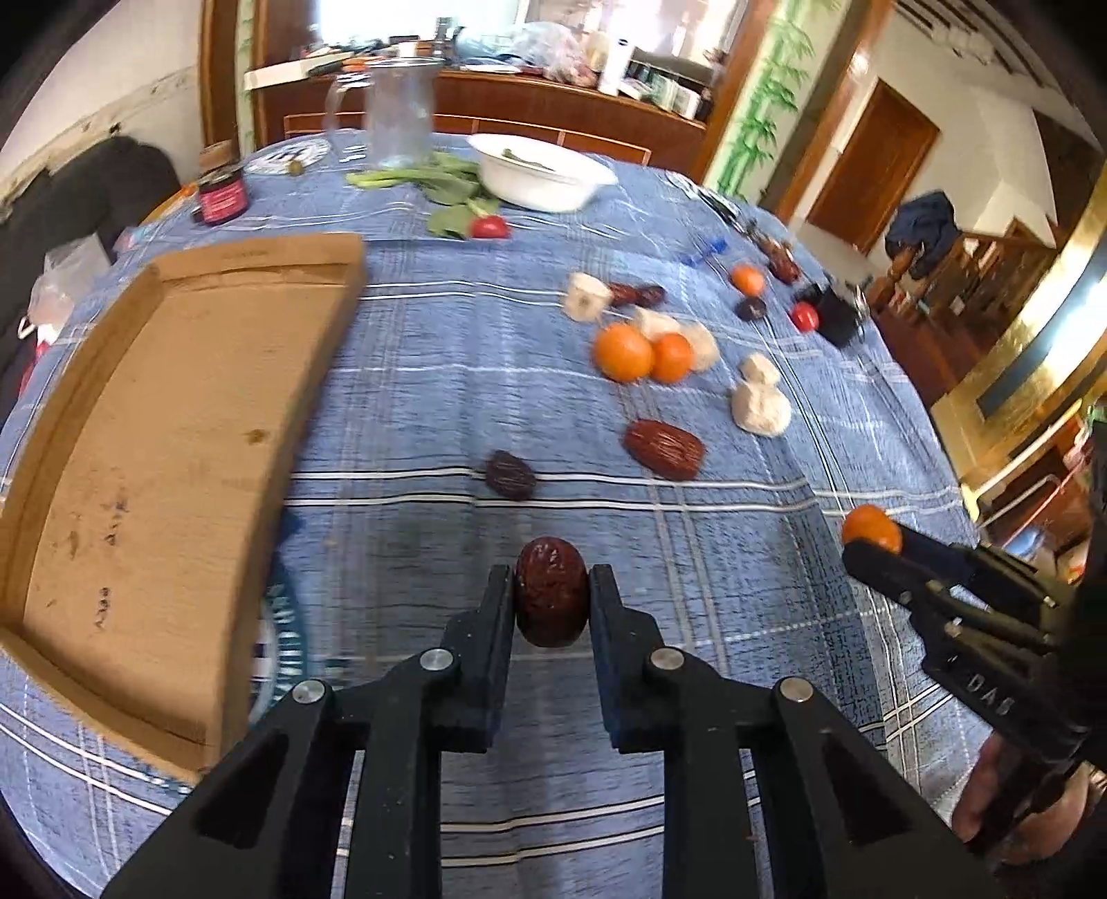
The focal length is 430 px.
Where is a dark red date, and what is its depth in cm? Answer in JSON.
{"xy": [551, 588], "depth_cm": 11.2}
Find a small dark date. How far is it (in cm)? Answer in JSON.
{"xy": [510, 474], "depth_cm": 19.2}
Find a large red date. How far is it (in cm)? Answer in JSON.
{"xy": [663, 450], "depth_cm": 21.2}
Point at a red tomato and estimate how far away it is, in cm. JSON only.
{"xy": [489, 227], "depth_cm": 29.7}
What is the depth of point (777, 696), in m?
0.064
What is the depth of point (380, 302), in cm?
25.7
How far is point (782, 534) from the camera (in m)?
0.219
